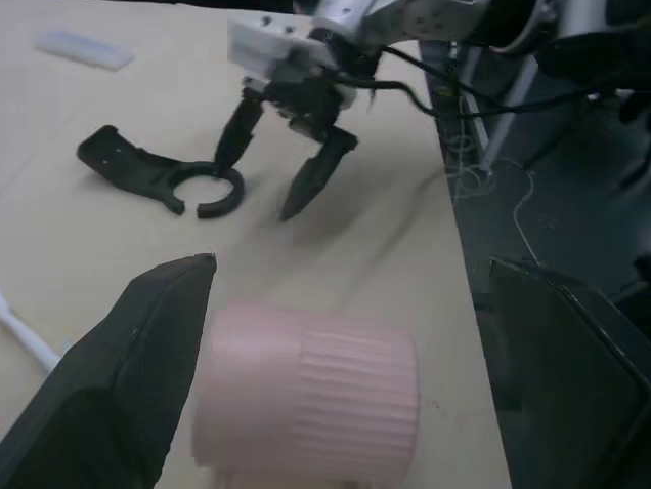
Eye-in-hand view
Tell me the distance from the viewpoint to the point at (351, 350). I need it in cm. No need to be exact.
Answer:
19 cm
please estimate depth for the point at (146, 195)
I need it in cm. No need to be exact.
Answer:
36 cm
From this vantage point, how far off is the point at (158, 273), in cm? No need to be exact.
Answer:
8 cm
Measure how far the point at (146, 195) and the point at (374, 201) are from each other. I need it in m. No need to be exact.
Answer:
0.20 m
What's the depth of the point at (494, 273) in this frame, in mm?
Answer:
97 mm
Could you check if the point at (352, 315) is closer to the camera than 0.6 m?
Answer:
yep
